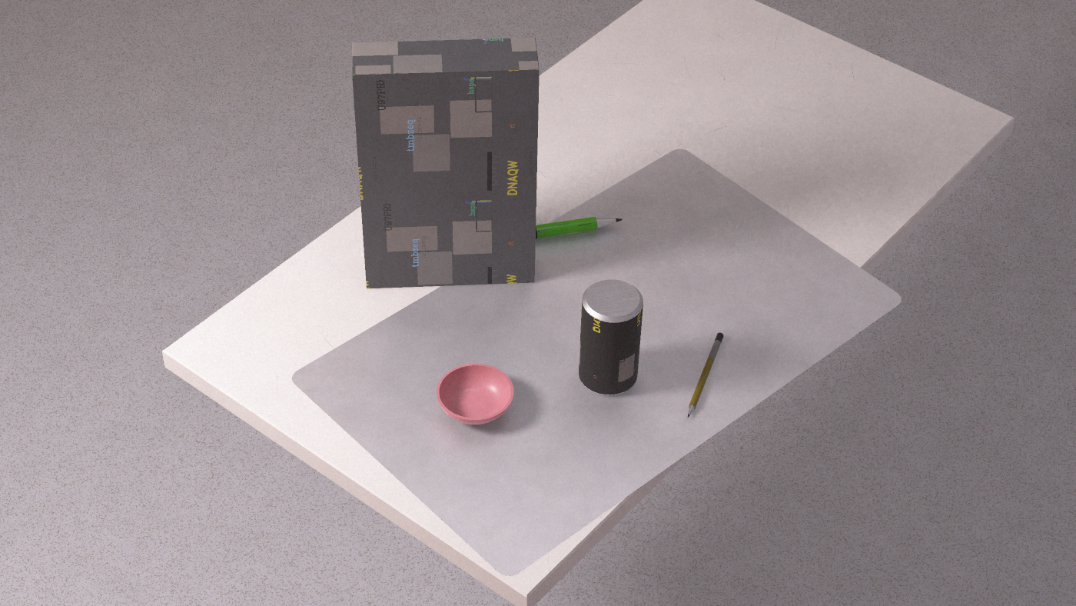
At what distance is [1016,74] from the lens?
11.831ft

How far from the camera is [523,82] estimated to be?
75.84 inches

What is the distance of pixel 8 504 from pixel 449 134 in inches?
46.61

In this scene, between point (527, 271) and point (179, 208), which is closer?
point (527, 271)

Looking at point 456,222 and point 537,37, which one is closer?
point 456,222

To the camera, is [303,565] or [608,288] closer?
[608,288]

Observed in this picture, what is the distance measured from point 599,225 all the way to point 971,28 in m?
1.792

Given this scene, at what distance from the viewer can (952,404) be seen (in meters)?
2.957

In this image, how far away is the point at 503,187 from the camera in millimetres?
2026

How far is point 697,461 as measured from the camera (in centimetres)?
285.9

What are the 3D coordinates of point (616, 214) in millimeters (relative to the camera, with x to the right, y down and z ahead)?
(96, -108, 2223)

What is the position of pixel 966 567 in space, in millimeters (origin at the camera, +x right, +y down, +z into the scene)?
(645, 397, 2717)

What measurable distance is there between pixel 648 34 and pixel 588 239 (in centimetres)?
43.5

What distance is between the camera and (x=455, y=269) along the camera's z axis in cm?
210.9

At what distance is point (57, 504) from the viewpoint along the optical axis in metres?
2.773

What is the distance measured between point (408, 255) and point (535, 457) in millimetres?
304

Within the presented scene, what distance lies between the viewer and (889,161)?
2306 millimetres
